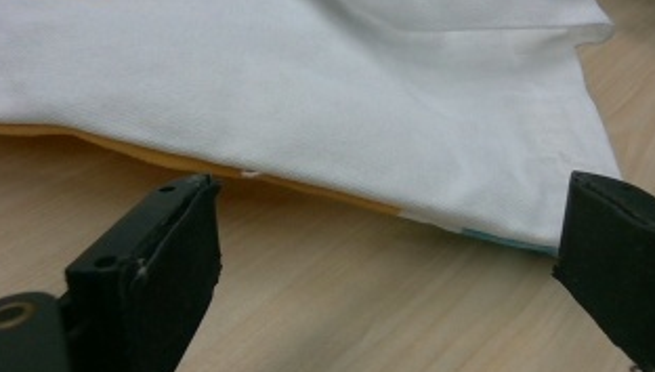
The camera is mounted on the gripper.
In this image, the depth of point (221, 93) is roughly 6 inches.
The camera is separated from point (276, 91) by 7 inches.
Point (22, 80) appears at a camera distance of 6 inches.
